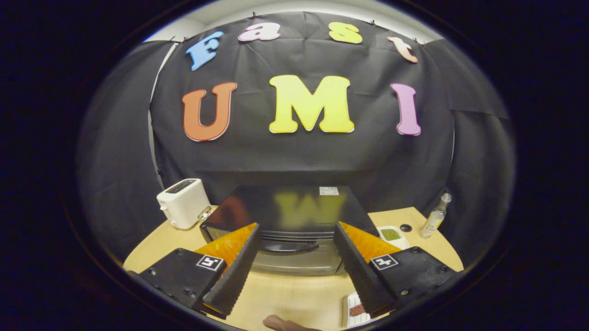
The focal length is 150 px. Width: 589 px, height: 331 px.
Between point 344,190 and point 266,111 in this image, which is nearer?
point 344,190

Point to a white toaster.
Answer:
[183,203]

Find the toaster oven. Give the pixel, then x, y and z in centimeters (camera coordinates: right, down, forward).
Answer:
(294, 230), at (-0.7, 12.0, 23.1)

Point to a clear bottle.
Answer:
[435, 216]

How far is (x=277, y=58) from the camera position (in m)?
0.491

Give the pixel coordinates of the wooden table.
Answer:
[294,299]

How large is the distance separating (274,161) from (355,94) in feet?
1.603

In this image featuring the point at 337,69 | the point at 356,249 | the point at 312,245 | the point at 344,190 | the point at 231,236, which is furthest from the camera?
the point at 337,69

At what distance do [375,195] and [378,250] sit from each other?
64.9cm

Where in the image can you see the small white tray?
(353, 320)

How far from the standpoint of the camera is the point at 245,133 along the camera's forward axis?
1.916 feet

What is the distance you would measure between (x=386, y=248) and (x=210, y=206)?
0.699 m

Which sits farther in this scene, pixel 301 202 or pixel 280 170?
pixel 280 170

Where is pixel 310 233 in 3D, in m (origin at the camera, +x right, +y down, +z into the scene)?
(0.019, 0.123, 0.221)

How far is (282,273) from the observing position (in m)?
0.259

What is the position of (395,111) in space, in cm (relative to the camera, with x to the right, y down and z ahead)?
(44.1, -29.6, 52.2)

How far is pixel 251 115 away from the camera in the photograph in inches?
22.24

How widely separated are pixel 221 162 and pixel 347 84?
69.7cm

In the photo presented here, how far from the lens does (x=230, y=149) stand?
59.9cm

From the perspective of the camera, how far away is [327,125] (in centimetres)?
57.2

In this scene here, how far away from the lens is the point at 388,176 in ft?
2.006

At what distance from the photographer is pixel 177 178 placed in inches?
24.94

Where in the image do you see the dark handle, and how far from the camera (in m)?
[288, 247], 0.199 m
